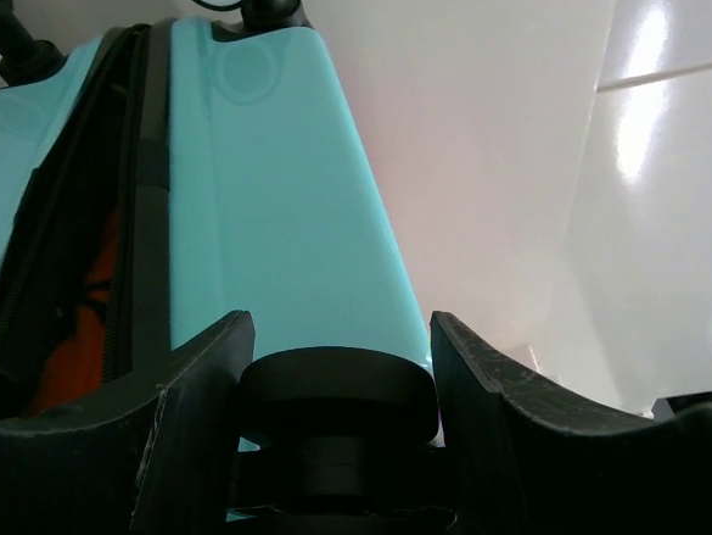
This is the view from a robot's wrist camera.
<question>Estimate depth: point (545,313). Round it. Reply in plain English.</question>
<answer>Its depth is about 97 centimeters.</answer>
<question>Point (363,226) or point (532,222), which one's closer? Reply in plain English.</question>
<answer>Closer: point (363,226)</answer>
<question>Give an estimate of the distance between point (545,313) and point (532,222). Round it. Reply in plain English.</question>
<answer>Just about 31 centimeters.</answer>
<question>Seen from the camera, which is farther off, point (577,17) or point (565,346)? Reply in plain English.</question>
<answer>Point (565,346) sits farther back.</answer>
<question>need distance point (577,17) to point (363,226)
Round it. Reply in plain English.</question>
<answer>approx 43 centimeters</answer>
